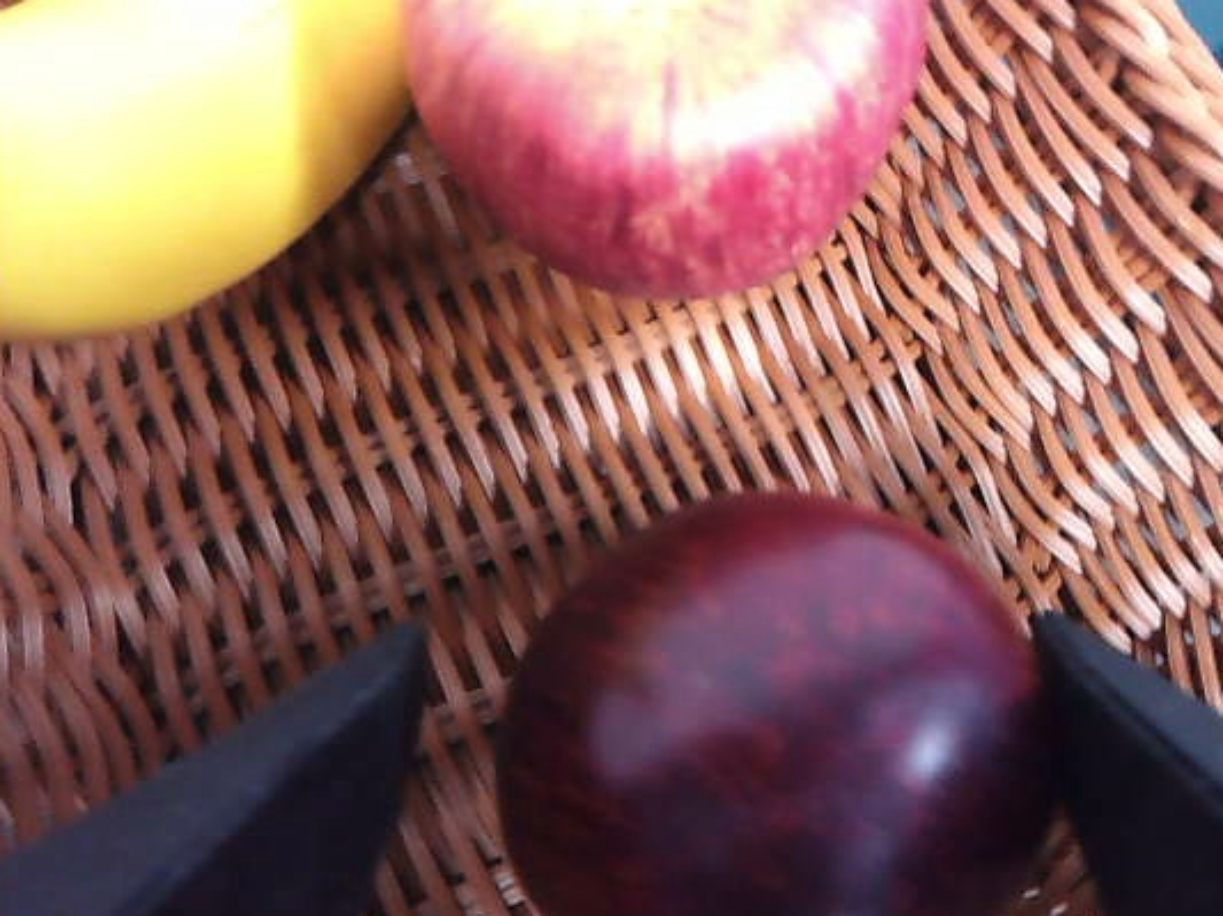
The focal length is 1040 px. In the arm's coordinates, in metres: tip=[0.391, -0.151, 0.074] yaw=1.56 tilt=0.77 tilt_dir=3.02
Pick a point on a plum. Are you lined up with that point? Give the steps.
Plum: at (774, 742)
Going straight down, the gripper lands at: (741, 647)
Error right in the image ≈ 0.001 m
Error up in the image ≈ -0.012 m
Image right, in the arm's axes = (cos(yaw), sin(yaw)) = (cos(1.56), sin(1.56)) = (0.011, 1.000)
Image up, in the arm's axes = (-sin(yaw), cos(yaw)) = (-1.000, 0.011)
Move = error right * image right + error up * image up = 0.001 * (0.011, 1.000) + (-0.012) * (-1.000, 0.011) = (0.012, 0.001) m
Target = tip + move = (0.391, -0.151) + (0.012, 0.001) = (0.403, -0.150) m
Distance to move = sqrt(0.012^2 + 0.001^2) = 0.012 m
Lined up (within 0.02 m)? 0.012 < 0.02, so yes
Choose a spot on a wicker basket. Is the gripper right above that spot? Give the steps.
Wicker basket: at (1175, 373)
Going straight down, the gripper lands at: (741, 647)
Error right in the image ≈ 0.063 m
Error up in the image ≈ 0.040 m
Image right, in the arm's axes = (cos(yaw), sin(yaw)) = (cos(1.56), sin(1.56)) = (0.011, 1.000)
Image up, in the arm's axes = (-sin(yaw), cos(yaw)) = (-1.000, 0.011)
Move = error right * image right + error up * image up = 0.063 * (0.011, 1.000) + 0.040 * (-1.000, 0.011) = (-0.039, 0.063) m
Target = tip + move = (0.391, -0.151) + (-0.039, 0.063) = (0.352, -0.088) m
Distance to move = sqrt((-0.039)^2 + 0.063^2) = 0.074 m
Lined up (within 0.02 m)? 0.074 >= 0.02, so no
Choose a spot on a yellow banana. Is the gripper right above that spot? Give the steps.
Yellow banana: at (168, 120)
Going straight down, the gripper lands at: (741, 647)
Error right in the image ≈ -0.067 m
Error up in the image ≈ 0.055 m
Image right, in the arm's axes = (cos(yaw), sin(yaw)) = (cos(1.56), sin(1.56)) = (0.011, 1.000)
Image up, in the arm's axes = (-sin(yaw), cos(yaw)) = (-1.000, 0.011)
Move = error right * image right + error up * image up = -0.067 * (0.011, 1.000) + 0.055 * (-1.000, 0.011) = (-0.056, -0.066) m
Target = tip + move = (0.391, -0.151) + (-0.056, -0.066) = (0.335, -0.217) m
Distance to move = sqrt((-0.056)^2 + (-0.066)^2) = 0.087 m
Lined up (within 0.02 m)? 0.087 >= 0.02, so no
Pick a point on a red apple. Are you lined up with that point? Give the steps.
Red apple: at (673, 51)
Going straight down, the gripper lands at: (741, 647)
Error right in the image ≈ -0.010 m
Error up in the image ≈ 0.061 m
Image right, in the arm's axes = (cos(yaw), sin(yaw)) = (cos(1.56), sin(1.56)) = (0.011, 1.000)
Image up, in the arm's axes = (-sin(yaw), cos(yaw)) = (-1.000, 0.011)
Move = error right * image right + error up * image up = -0.010 * (0.011, 1.000) + 0.061 * (-1.000, 0.011) = (-0.061, -0.009) m
Target = tip + move = (0.391, -0.151) + (-0.061, -0.009) = (0.330, -0.160) m
Distance to move = sqrt((-0.061)^2 + (-0.009)^2) = 0.062 m
Lined up (within 0.02 m)? 0.062 >= 0.02, so no
